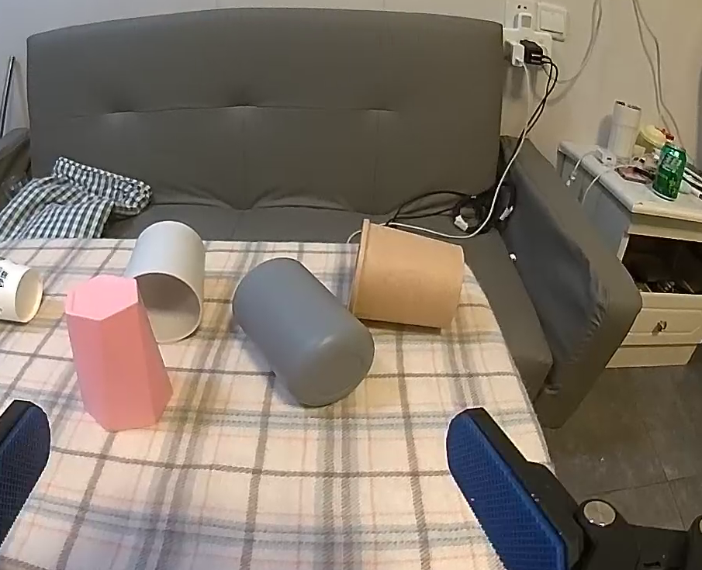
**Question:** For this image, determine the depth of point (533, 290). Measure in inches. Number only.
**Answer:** 33.7

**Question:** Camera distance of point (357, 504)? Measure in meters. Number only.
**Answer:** 0.273

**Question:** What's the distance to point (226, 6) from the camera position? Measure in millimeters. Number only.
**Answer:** 966

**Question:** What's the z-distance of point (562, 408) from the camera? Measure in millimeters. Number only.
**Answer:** 776

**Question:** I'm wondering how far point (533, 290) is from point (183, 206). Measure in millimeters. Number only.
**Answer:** 780

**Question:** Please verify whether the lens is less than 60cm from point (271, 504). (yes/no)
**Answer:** Yes.

